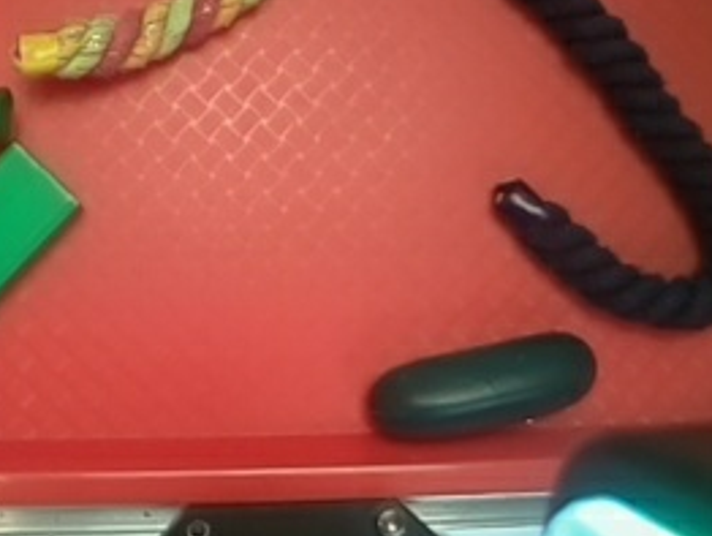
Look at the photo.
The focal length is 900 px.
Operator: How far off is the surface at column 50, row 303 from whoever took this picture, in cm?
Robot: Around 27.5 centimetres.
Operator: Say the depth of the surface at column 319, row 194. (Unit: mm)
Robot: Approximately 291 millimetres.
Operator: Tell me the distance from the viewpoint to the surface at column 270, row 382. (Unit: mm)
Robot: Close to 285 millimetres.
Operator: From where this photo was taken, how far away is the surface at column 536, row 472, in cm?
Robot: About 28.3 centimetres from the camera.
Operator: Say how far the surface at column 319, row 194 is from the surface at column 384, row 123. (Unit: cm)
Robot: Just about 3.2 centimetres.
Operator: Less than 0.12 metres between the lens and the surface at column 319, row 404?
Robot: nope
